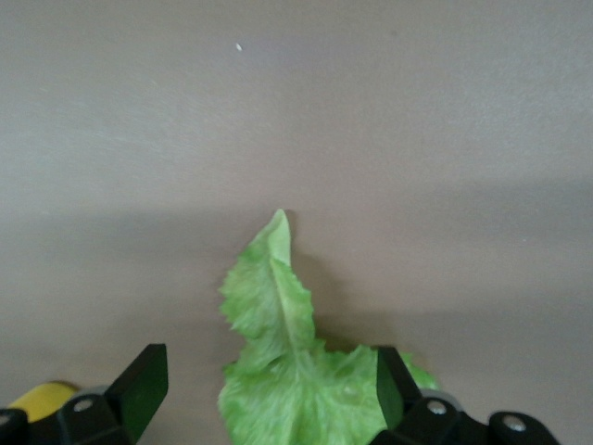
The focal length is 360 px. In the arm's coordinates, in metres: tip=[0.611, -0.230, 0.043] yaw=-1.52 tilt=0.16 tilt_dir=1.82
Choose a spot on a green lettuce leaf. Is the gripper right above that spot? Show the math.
Green lettuce leaf: at (291, 393)
Spot straight below the gripper: (287, 325)
Error right in the picture ≈ 0.002 m
Error up in the picture ≈ -0.040 m
Picture right, in the arm's axes = (cos(yaw), sin(yaw)) = (cos(-1.52), sin(-1.52)) = (0.051, -0.999)
Picture up, in the arm's axes = (-sin(yaw), cos(yaw)) = (0.999, 0.051)
Move = error right * picture right + error up * picture up = 0.002 * (0.051, -0.999) + (-0.040) * (0.999, 0.051) = (-0.040, -0.004) m
New position = tip + move = (0.611, -0.230) + (-0.040, -0.004) = (0.571, -0.234) m
Distance to move = sqrt((-0.040)^2 + (-0.004)^2) = 0.040 m
Lined up (within 0.02 m)? 0.040 >= 0.02, so no
